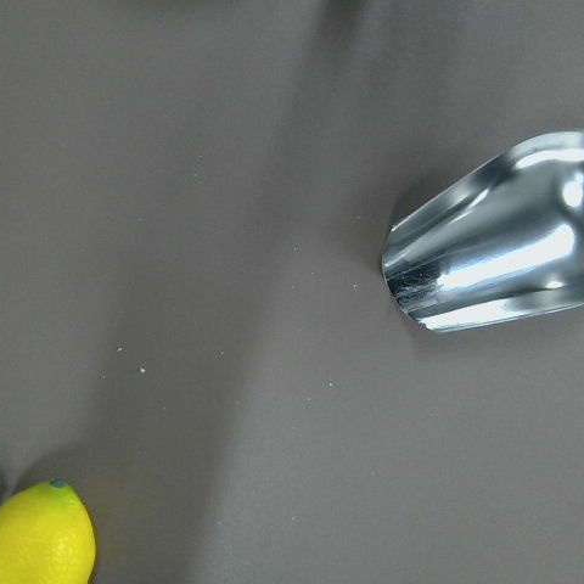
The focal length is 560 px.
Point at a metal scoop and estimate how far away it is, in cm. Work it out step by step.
Location: (551, 225)
Edges: (513, 147), (546, 311)
Size in pixels = sqrt((546 - 513)**2 + (311 - 147)**2) = 167 px
Physical size ~ 9.6 cm
Depth = focal length * physical size / size in pixels = 560 * 9.6 / 167 = 32.2 cm
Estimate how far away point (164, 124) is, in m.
0.349
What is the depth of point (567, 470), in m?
0.343
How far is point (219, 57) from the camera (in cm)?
34.8
